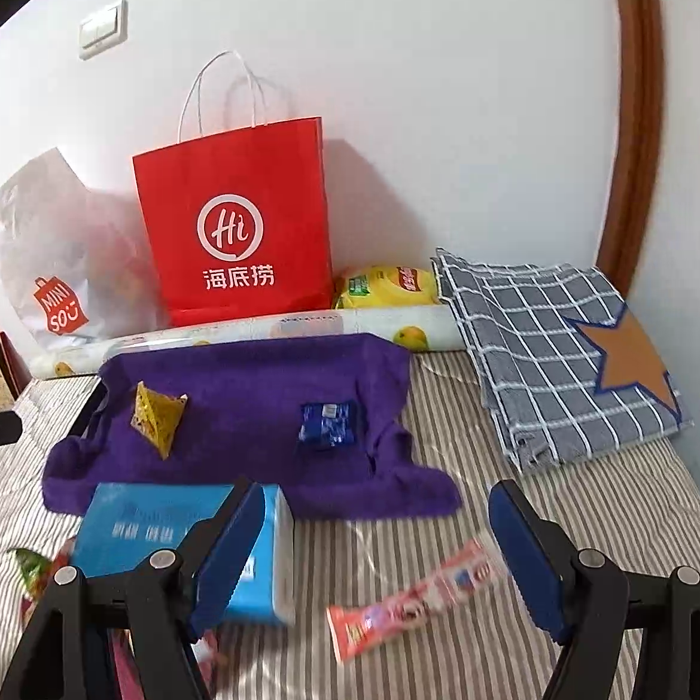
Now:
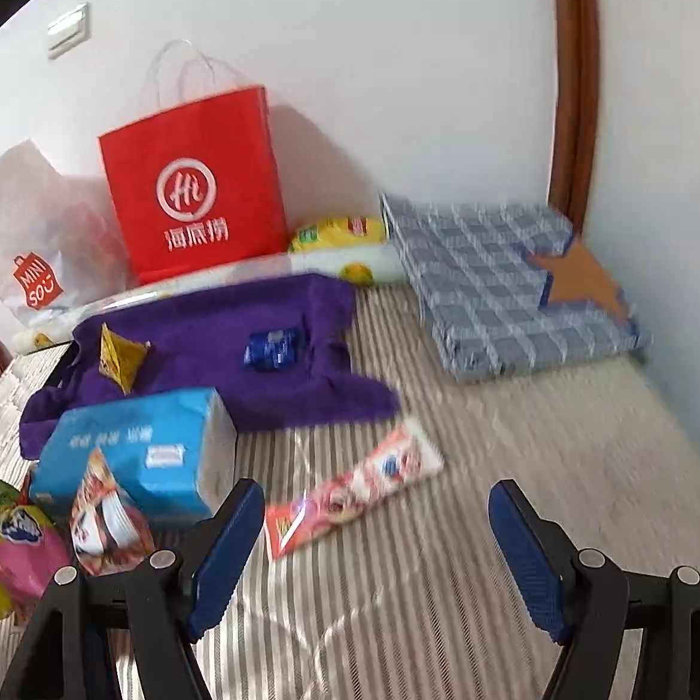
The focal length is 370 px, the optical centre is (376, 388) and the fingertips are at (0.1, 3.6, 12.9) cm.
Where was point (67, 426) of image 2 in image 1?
[105, 505]
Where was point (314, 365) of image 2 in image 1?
[380, 458]
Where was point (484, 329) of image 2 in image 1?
[544, 416]
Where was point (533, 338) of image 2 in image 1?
[589, 425]
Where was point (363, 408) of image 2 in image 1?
[425, 502]
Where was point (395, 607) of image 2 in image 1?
out of view
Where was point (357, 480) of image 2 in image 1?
[431, 592]
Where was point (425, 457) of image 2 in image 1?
[492, 568]
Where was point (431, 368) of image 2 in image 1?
[489, 452]
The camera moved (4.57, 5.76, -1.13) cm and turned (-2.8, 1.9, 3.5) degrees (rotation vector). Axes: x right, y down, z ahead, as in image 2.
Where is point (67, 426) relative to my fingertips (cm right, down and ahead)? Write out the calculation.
In image 1: (105, 505)
Lens distortion: too large to triangulate
Depth ≈ 20.9 cm
Right of the camera ≈ -23.9 cm
Down from the camera ≈ 2.9 cm
From the fingertips = (right, down, depth) - fingertips = (-23.9, 2.9, 20.9) - (0.1, 3.6, 12.9) = (-24.0, -0.7, 8.0) cm
Between the fingers? no
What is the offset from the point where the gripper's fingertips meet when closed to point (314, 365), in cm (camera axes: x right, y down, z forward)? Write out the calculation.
In image 1: (380, 458)
Lens distortion: small
With the camera's turn undone = (380, 458) rotated by (2.8, -1.9, -3.5) degrees = (371, 439)
Shift in y = 439 - 365 = 74 px
Pixels from centre = 439 - 388 = 51 px
Depth = (focal length · move down - pixels from centre · move ahead) / shift = (370 · 5.76 - 51 · (-1.13)) / 74 = (2131.2 - (-57.63)) / 74 = 2188.83 / 74 = 29.6 cm
Right of the camera = (x - centre x) · depth / focal length = (314 - 376) · 29.6 / 370 = -5.0 cm
Down from the camera = (y - centre y) · depth / focal length = (365 - 388) · 29.6 / 370 = -1.8 cm
From the fingertips = (right, down, depth) - fingertips = (-5.0, -1.8, 29.6) - (0.1, 3.6, 12.9) = (-5.1, -5.4, 16.7) cm
Between the fingers? no
